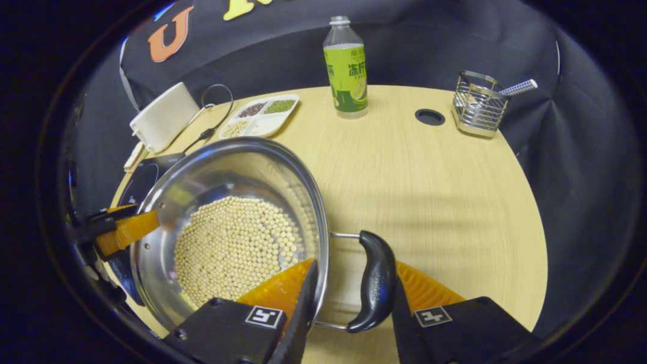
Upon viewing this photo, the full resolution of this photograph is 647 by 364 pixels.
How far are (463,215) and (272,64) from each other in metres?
0.660

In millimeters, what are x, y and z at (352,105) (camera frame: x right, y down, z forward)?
(46, -150, 306)

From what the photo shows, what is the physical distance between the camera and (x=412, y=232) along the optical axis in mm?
179

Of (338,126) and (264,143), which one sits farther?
(338,126)

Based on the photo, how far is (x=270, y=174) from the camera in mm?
211

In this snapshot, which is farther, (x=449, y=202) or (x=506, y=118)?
(x=506, y=118)

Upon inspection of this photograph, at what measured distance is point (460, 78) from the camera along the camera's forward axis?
0.226 meters

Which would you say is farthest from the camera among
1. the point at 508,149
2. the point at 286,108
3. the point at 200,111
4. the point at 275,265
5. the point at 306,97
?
the point at 200,111

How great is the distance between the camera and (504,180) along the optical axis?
18.2 centimetres

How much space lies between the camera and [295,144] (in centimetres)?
31.6

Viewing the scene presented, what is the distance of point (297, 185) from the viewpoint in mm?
179

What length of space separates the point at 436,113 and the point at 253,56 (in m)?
0.573

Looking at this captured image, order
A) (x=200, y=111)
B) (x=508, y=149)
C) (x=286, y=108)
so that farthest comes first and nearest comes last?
(x=200, y=111), (x=286, y=108), (x=508, y=149)

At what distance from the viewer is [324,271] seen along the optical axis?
0.368 ft

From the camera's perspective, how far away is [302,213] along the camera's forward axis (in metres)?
0.192

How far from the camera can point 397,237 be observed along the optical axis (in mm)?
180

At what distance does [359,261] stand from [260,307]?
0.125 metres

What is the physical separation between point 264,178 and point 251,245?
3.59 inches

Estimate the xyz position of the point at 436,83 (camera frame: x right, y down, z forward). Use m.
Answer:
(0.330, -0.351, 0.445)

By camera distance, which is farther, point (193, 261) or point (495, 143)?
point (495, 143)

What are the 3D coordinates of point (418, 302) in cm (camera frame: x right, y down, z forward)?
(4.6, 7.0, 7.2)

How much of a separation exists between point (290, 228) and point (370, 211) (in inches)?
3.59

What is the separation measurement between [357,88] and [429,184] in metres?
0.204
